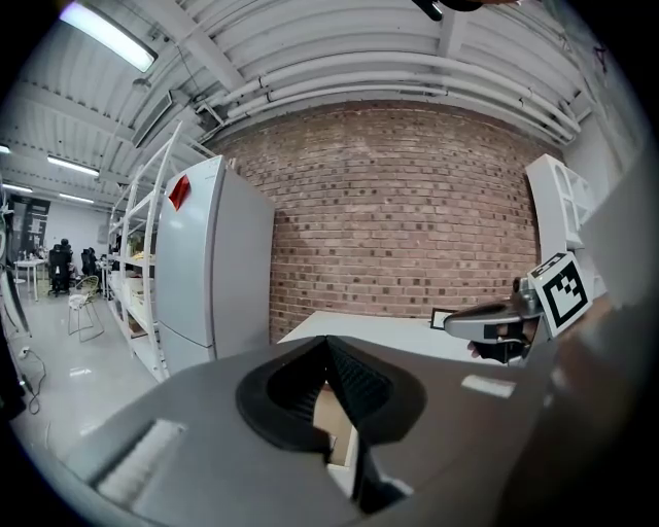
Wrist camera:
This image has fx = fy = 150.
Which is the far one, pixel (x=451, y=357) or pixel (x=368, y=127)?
Pixel (x=368, y=127).
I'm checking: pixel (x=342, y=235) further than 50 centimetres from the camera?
Yes.
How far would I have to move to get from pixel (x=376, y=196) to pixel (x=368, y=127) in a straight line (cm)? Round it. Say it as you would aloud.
Sixty-six centimetres.
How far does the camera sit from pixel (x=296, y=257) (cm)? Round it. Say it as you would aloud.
One hundred ten centimetres.
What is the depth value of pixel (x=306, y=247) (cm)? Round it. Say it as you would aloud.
One hundred eight centimetres.
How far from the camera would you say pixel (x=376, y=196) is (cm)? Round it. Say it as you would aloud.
Ninety-nine centimetres.
